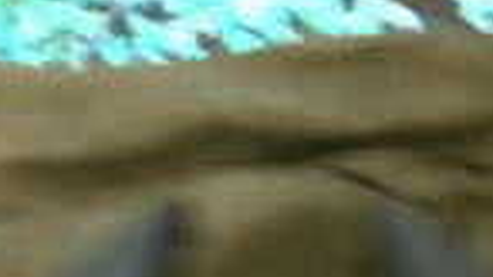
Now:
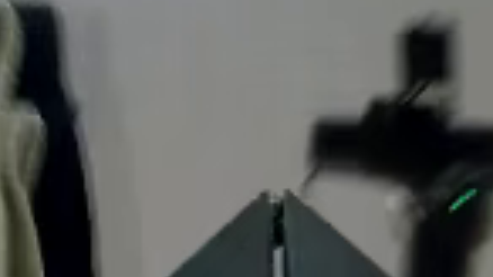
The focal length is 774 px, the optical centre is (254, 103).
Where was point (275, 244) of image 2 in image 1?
on the gripper
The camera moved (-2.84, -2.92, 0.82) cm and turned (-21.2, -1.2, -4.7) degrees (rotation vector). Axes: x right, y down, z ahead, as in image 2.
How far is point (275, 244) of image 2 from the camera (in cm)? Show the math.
In image 1: it moves with the camera, so can't triangulate
Depth by eye ≈ 14.0 cm
